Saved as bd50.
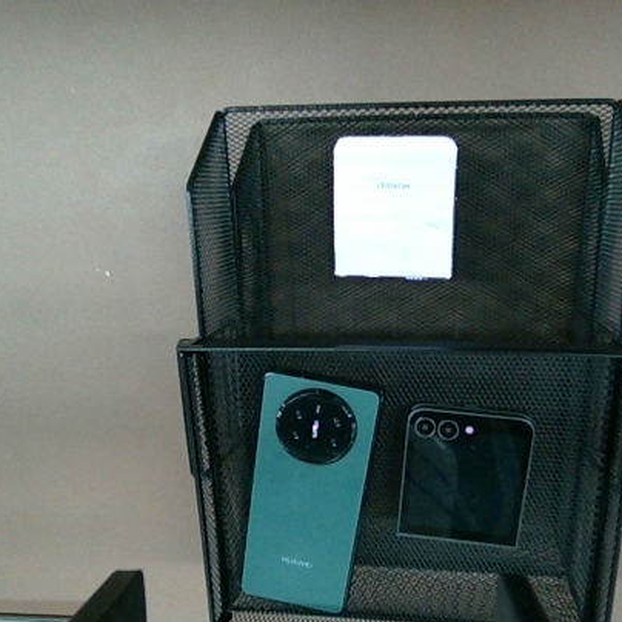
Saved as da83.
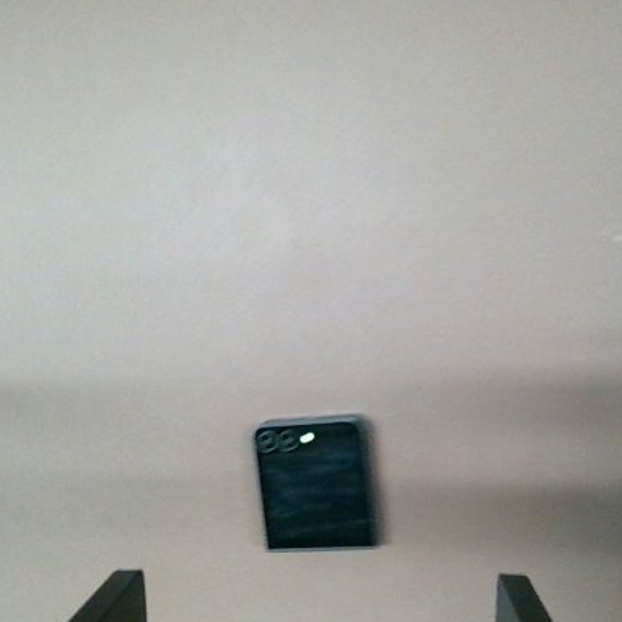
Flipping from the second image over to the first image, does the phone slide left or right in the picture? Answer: right
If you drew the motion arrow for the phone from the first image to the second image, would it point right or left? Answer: left
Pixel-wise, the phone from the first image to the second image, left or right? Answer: left
